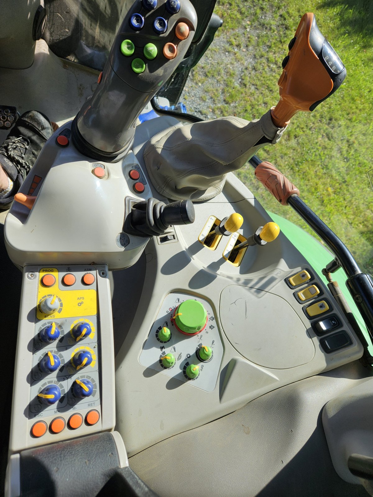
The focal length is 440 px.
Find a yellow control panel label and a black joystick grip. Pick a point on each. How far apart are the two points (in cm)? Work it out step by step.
Yellow control panel label: pixel (66, 298), depth ≈ 49.8 cm
Black joystick grip: pixel (158, 216), depth ≈ 50.9 cm
Difference in the image plane ≈ 13.9 cm
Depth difference = 50.9 − 49.8 = 1.1 cm
Total distance = √(difference in the image plane² + depth difference²) = √(13.9² + 1.1²) = 13.9 cm
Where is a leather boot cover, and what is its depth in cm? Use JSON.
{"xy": [204, 154], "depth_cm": 63.8}
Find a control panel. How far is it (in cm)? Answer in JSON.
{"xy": [63, 356], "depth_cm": 47.6}
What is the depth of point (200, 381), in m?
0.59
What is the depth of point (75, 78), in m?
0.91
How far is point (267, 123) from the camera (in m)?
0.57
